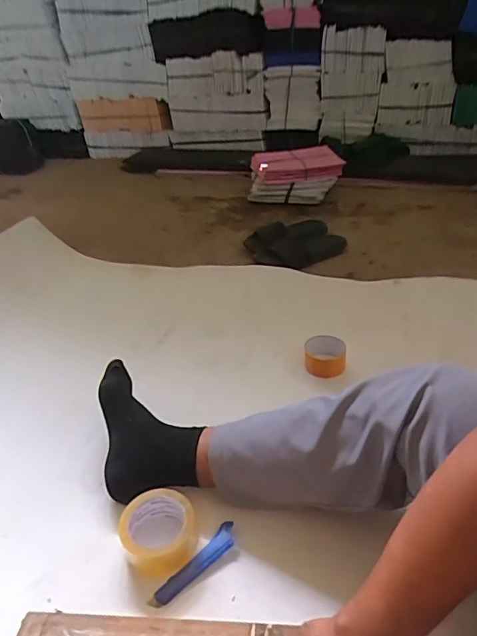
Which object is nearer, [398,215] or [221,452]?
[221,452]

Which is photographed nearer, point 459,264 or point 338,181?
point 459,264

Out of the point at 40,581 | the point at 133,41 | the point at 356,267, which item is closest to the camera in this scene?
the point at 40,581

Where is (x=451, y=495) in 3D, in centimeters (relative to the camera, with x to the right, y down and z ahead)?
(16.7, 14.0, 36.5)

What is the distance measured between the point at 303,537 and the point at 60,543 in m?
0.346

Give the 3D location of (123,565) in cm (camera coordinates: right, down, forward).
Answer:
(-15.3, 32.9, 61.7)

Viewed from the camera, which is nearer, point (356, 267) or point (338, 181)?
point (356, 267)

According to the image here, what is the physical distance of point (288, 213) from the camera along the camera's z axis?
157.0 cm

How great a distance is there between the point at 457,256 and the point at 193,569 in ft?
3.575

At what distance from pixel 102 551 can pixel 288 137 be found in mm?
1833

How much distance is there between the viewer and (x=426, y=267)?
1322mm

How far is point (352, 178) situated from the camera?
161.3 centimetres

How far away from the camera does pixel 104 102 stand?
2013mm

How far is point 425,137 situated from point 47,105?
5.432 feet

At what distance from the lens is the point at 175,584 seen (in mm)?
596

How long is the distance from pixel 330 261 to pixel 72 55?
5.217ft

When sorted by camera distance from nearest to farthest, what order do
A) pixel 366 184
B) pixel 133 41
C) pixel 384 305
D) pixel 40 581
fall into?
pixel 40 581 < pixel 384 305 < pixel 366 184 < pixel 133 41

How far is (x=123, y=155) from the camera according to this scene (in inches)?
83.98

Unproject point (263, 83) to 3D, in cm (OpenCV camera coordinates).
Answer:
(10.3, -96.4, 190.2)

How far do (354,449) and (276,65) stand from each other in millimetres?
1758

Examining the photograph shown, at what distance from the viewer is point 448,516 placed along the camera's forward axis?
363 millimetres

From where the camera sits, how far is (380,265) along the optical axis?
51.12 inches

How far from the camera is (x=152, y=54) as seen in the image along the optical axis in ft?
6.362
